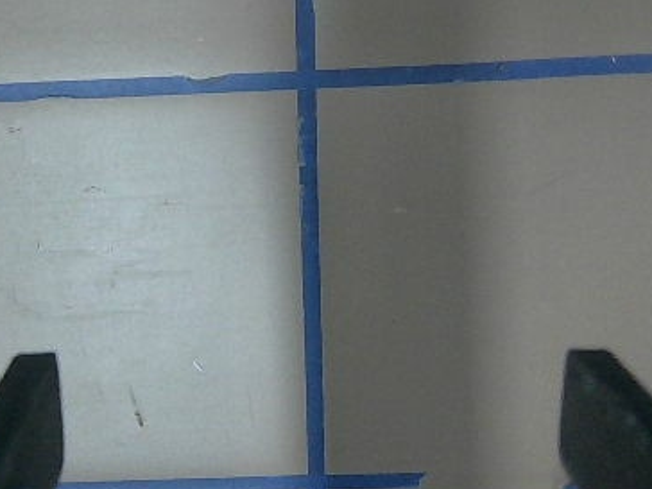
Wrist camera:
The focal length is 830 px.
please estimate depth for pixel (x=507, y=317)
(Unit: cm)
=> 47.1 cm
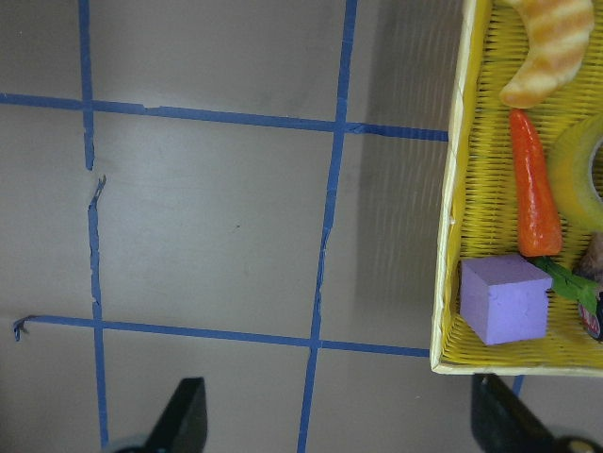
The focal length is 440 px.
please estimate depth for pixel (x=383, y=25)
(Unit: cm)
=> 39.3 cm
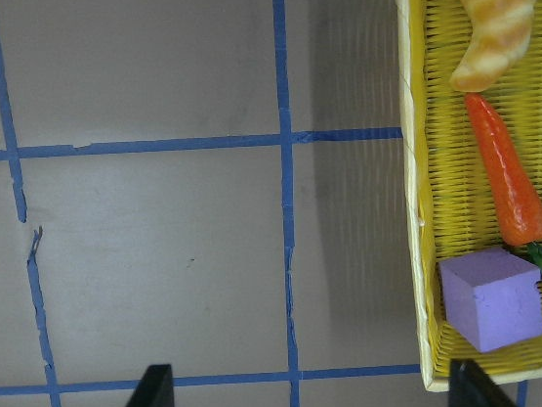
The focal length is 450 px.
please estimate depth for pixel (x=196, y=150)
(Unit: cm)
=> 40.7 cm
